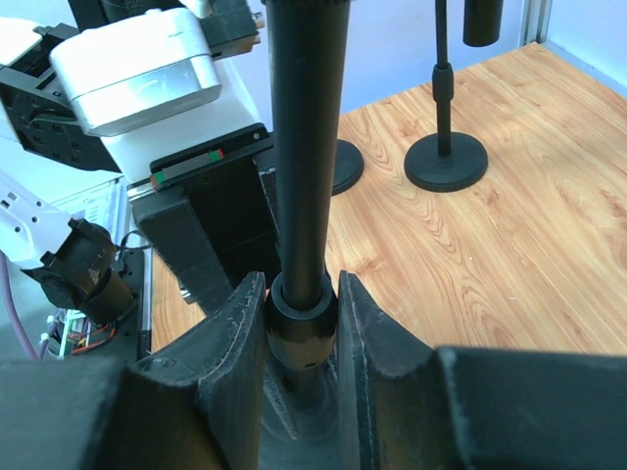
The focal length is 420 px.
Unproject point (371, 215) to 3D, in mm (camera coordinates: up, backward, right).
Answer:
(25, -562, 77)

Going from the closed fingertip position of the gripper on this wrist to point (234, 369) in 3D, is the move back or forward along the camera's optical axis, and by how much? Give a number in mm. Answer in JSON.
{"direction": "back", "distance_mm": 79}

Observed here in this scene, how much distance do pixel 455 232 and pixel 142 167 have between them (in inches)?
16.57

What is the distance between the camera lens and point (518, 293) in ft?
1.451

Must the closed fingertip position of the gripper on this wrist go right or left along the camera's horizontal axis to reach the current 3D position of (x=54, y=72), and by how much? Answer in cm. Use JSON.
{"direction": "left", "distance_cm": 13.6}

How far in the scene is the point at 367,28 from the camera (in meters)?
0.686

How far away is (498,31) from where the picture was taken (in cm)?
41.9

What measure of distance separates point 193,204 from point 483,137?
0.540m

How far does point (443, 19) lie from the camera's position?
43.4 centimetres

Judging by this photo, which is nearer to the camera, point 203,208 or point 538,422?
point 538,422

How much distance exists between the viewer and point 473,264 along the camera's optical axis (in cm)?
47.7

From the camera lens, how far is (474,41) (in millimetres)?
427

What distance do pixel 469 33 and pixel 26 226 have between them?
48.7 cm

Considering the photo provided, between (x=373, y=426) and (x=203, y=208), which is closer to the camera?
(x=373, y=426)

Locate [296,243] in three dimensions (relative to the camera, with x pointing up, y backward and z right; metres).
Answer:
(-0.002, -0.096, -0.004)

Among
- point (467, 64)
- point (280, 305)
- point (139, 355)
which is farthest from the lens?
point (467, 64)

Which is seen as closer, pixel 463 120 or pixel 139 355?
pixel 139 355

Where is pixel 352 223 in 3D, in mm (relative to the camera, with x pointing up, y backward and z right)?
(15, -560, 51)

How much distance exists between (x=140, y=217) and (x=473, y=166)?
1.615ft

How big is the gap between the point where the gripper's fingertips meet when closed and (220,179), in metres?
0.050

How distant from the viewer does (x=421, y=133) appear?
2.106ft

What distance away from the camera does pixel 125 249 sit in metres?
0.621

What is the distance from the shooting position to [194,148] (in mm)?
168

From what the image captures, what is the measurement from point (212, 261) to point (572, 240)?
1.444ft

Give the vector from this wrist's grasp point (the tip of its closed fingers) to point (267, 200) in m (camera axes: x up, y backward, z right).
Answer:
(0.032, -0.027, -0.009)

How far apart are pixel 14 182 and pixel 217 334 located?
44.0cm

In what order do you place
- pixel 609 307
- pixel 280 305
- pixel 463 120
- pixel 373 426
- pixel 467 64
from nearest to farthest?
pixel 373 426 → pixel 280 305 → pixel 609 307 → pixel 463 120 → pixel 467 64
